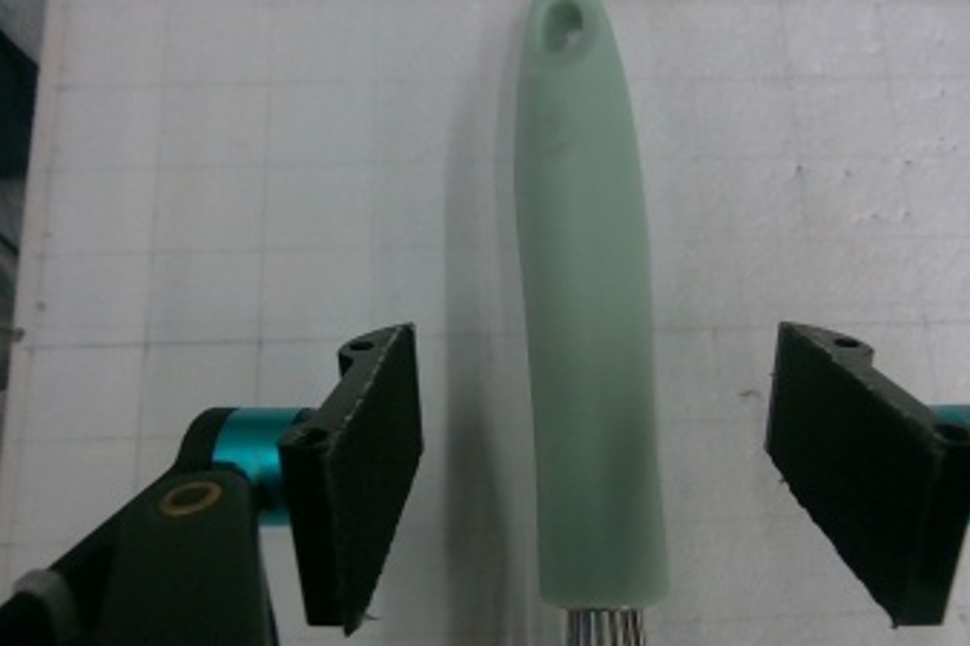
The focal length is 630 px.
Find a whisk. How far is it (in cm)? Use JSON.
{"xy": [584, 236], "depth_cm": 11.2}
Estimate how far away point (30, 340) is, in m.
0.13
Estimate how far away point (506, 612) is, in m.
0.12
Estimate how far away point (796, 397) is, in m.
0.09
